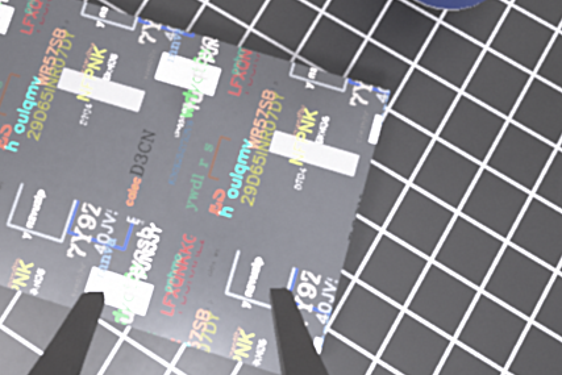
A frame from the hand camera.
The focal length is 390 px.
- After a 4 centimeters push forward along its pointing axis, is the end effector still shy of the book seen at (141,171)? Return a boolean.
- true
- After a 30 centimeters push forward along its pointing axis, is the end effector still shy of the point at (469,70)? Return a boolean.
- false
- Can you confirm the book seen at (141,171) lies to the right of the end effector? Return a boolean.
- false
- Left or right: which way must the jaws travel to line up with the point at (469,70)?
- right
